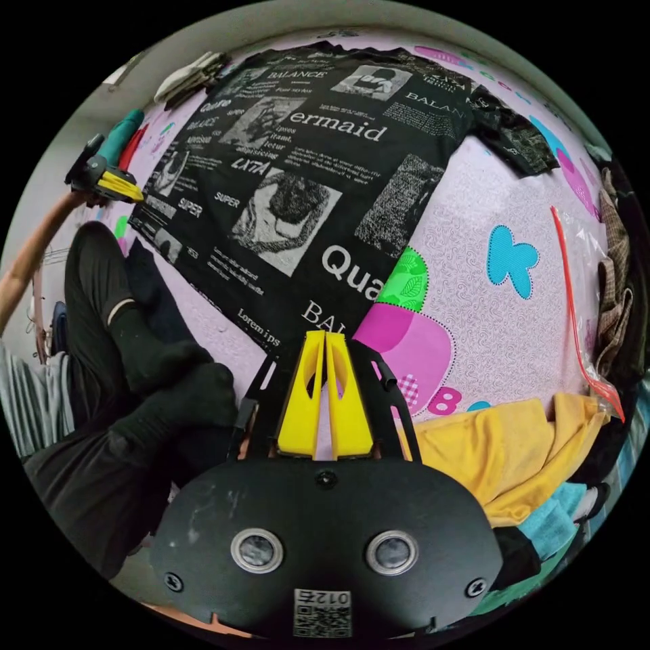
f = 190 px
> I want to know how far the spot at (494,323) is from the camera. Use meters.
around 0.174 meters
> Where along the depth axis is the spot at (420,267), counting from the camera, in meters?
around 0.186 meters
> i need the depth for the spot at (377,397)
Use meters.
around 0.076 meters
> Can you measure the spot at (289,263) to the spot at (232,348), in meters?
around 0.143 meters
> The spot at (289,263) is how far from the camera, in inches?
around 8.5 inches
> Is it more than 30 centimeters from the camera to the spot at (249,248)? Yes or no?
no
